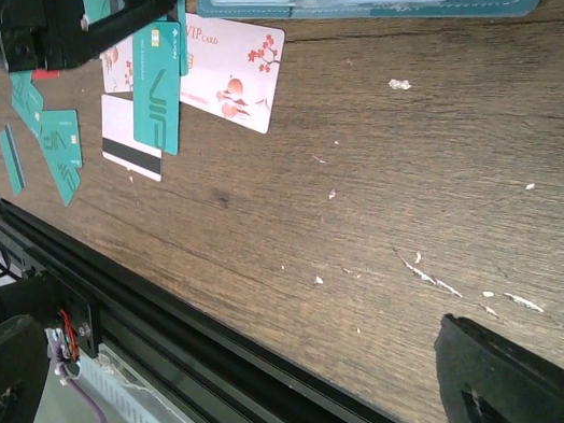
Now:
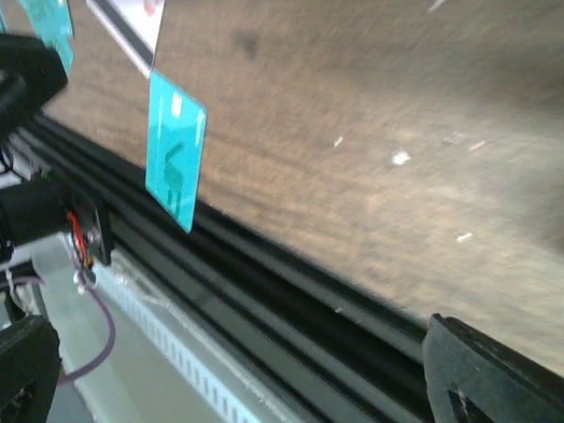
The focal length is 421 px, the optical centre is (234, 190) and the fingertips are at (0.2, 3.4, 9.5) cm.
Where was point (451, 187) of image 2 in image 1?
[349, 299]
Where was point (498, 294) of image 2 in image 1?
[381, 366]
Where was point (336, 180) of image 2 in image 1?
[282, 292]
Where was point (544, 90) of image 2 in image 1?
[387, 248]
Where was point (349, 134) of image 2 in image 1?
[288, 263]
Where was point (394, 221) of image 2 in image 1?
[320, 319]
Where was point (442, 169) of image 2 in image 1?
[343, 287]
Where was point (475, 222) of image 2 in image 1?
[364, 320]
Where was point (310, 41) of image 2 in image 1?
[262, 204]
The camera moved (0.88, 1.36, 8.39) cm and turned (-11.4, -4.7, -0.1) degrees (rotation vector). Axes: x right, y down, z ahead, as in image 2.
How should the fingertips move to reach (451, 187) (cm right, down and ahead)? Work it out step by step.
Same point in image 1: (349, 299)
Lens distortion: small
Corrected for the turn = (349, 299) rotated by (11.4, 4.7, 0.1) degrees = (383, 215)
Disparity in x = 383 − 451 = -68 px
Pixels from centre = 383 − 234 = 149 px
Depth = (focal length × move right − pixels from centre × move ahead) ÷ disparity = (421 × 0.88 − 149 × 8.39) ÷ (-68) = (370.48 − 1250.11) ÷ (-68) = -879.63 ÷ (-68) = 12.9 cm
Right of the camera = (x − centre x) × depth ÷ focal length = (451 − 234) × 12.9 ÷ 421 = 6.6 cm
Down from the camera = (y − centre y) × depth ÷ focal length = (187 − 190) × 12.9 ÷ 421 = -0.1 cm
From the fingertips = (right, down, depth) − fingertips = (6.6, -0.1, 12.9) − (0.2, 3.4, 9.5) = (6.4, -3.5, 3.4) cm
Is that point where the fingertips would close? no
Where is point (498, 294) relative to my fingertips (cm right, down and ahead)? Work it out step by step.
Same point in image 1: (381, 366)
Lens distortion: small
Corrected for the turn = (381, 366) rotated by (11.4, 4.7, 0.1) degrees = (410, 278)
Disparity in x = 410 − 498 = -88 px
Pixels from centre = 410 − 234 = 176 px
Depth = (focal length × move right − pixels from centre × move ahead) ÷ disparity = (421 × 0.88 − 176 × 8.39) ÷ (-88) = (370.48 − 1476.64) ÷ (-88) = -1106.16 ÷ (-88) = 12.6 cm
Right of the camera = (x − centre x) × depth ÷ focal length = (498 − 234) × 12.6 ÷ 421 = 7.9 cm
Down from the camera = (y − centre y) × depth ÷ focal length = (294 − 190) × 12.6 ÷ 421 = 3.1 cm
From the fingertips = (right, down, depth) − fingertips = (7.9, 3.1, 12.6) − (0.2, 3.4, 9.5) = (7.7, -0.3, 3.1) cm
Is that point where the fingertips would close? no
